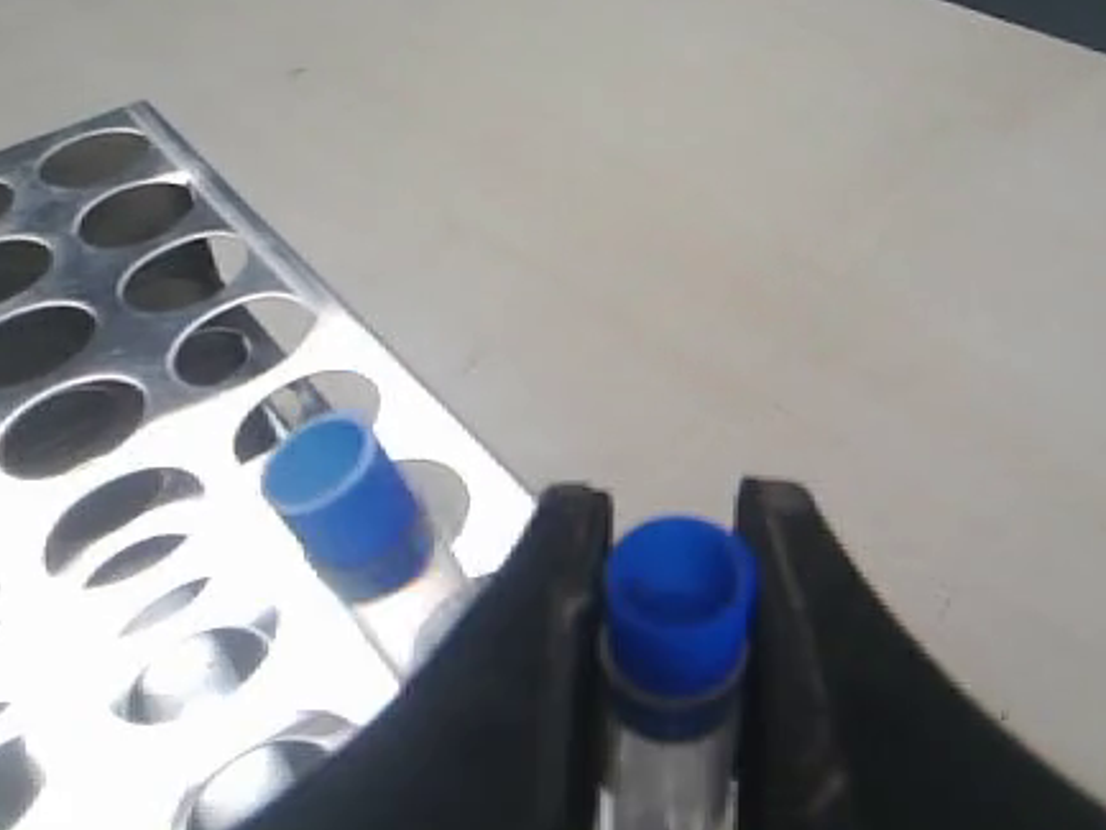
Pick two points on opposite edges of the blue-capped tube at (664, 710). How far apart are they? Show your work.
Physical size ≈ 1.0 cm
Opposite edges: (610, 707), (738, 715)
Apparent size = √((738 - 610)² + (715 - 707)²) = 128 px
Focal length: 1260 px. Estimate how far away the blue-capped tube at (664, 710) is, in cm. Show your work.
Distance from the camera = focal length · physical size / apparent size = 1260 · 1.0 / 128 = 9.8 cm
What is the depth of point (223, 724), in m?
0.138
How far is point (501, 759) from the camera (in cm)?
7.2
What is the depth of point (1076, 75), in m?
0.409
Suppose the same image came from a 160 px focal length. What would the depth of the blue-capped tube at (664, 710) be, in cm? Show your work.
Distance from the camera = focal length · physical size / apparent size = 160 · 1.0 / 128 = 1.2 cm
